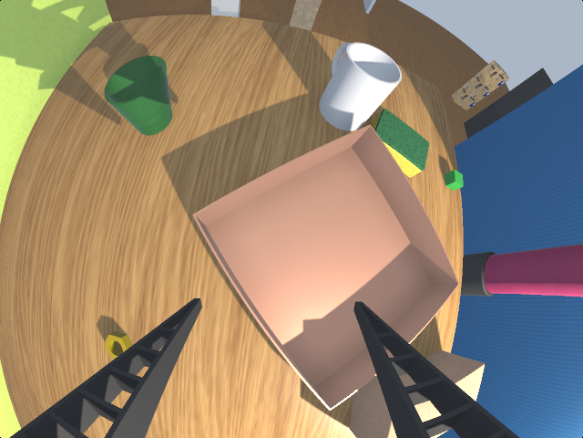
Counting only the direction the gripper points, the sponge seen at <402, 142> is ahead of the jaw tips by 21 cm.
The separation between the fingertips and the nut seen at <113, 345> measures 25 cm.
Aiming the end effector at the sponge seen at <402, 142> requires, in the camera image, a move up.
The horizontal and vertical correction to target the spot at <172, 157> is 14 cm left and 9 cm up.
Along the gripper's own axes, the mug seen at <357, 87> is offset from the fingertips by 9 cm right, 17 cm up and 16 cm forward.
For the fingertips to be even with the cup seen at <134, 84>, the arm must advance 15 cm.
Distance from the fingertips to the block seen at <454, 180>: 38 cm.
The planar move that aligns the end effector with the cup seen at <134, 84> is 20 cm left and 19 cm up.
